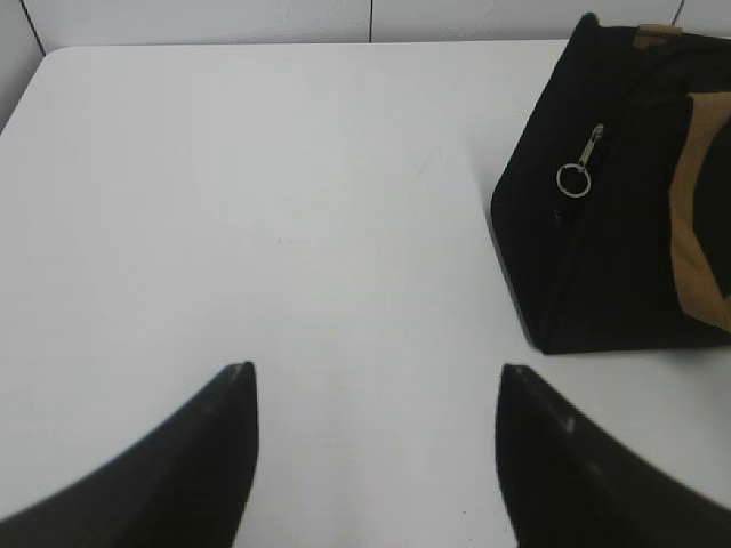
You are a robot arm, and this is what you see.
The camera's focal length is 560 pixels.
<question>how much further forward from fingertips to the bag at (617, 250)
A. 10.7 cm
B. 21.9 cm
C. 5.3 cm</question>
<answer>B</answer>
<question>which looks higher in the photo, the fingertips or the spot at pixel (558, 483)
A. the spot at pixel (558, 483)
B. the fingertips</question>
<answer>B</answer>
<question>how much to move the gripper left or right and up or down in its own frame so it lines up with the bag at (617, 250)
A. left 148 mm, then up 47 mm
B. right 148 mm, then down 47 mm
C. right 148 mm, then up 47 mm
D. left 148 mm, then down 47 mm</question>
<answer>B</answer>
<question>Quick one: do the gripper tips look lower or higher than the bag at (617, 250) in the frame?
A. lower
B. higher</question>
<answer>A</answer>
